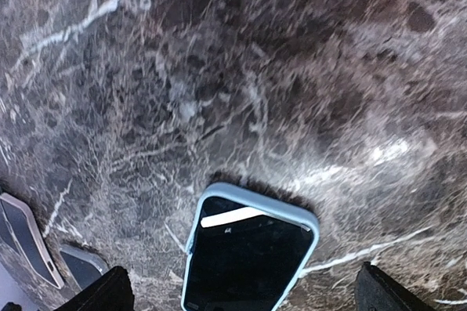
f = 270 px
Horizontally, the pale blue phone case seen at (290, 213) is offset from the gripper to the right.
The fingertips would draw even with the pale blue phone case seen at (290, 213) after a forward move of five centimetres.
